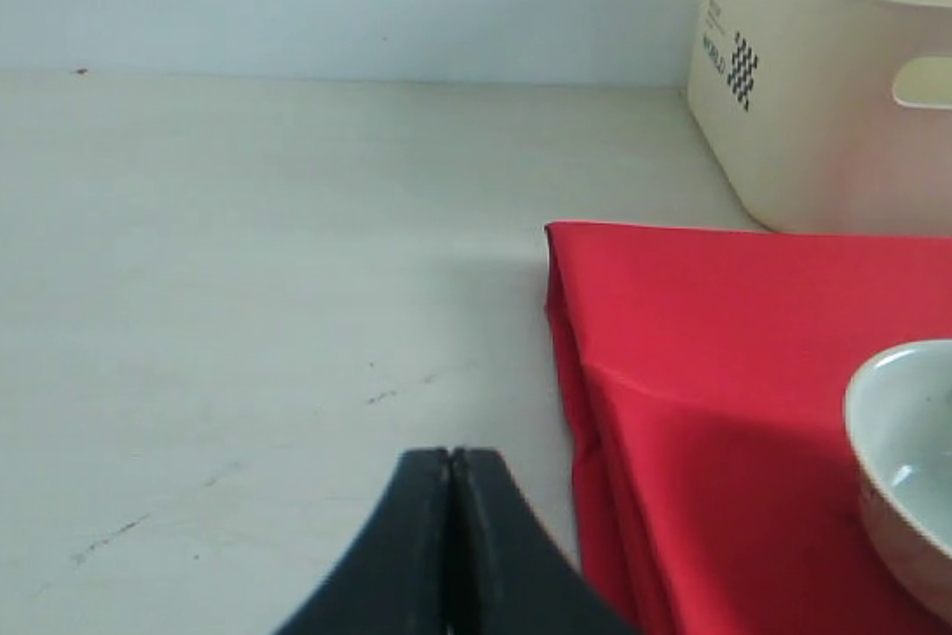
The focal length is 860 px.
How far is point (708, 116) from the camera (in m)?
0.56
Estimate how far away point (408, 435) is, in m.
0.35
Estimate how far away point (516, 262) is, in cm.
45.1
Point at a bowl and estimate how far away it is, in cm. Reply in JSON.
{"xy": [938, 480], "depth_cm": 31.0}
